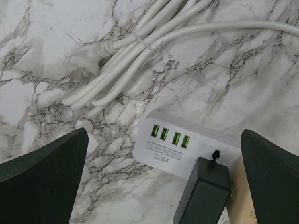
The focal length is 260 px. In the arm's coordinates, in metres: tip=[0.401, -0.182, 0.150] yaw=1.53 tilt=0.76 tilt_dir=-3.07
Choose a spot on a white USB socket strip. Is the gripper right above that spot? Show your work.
White USB socket strip: at (166, 143)
Where the gripper would land: (183, 105)
Gap right in the picture ≈ -0.014 m
Gap up in the picture ≈ -0.034 m
Picture right, in the arm's axes = (cos(yaw), sin(yaw)) = (cos(1.53), sin(1.53)) = (0.041, 0.999)
Picture up, in the arm's axes = (-sin(yaw), cos(yaw)) = (-0.999, 0.041)
Move = gap right * picture right + gap up * picture up = -0.014 * (0.041, 0.999) + (-0.034) * (-0.999, 0.041) = (0.033, -0.015) m
New position = tip + move = (0.401, -0.182) + (0.033, -0.015) = (0.434, -0.197) m
Length of the move = sqrt(0.033^2 + (-0.015)^2) = 0.036 m
Lined up (within 0.02 m)? 0.036 >= 0.02, so no
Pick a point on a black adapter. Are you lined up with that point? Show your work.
Black adapter: at (201, 206)
Where the gripper would land: (183, 105)
Gap right in the picture ≈ 0.021 m
Gap up in the picture ≈ -0.075 m
Picture right, in the arm's axes = (cos(yaw), sin(yaw)) = (cos(1.53), sin(1.53)) = (0.041, 0.999)
Picture up, in the arm's axes = (-sin(yaw), cos(yaw)) = (-0.999, 0.041)
Move = gap right * picture right + gap up * picture up = 0.021 * (0.041, 0.999) + (-0.075) * (-0.999, 0.041) = (0.076, 0.018) m
New position = tip + move = (0.401, -0.182) + (0.076, 0.018) = (0.477, -0.164) m
Length of the move = sqrt(0.076^2 + 0.018^2) = 0.078 m
Lined up (within 0.02 m)? 0.078 >= 0.02, so no
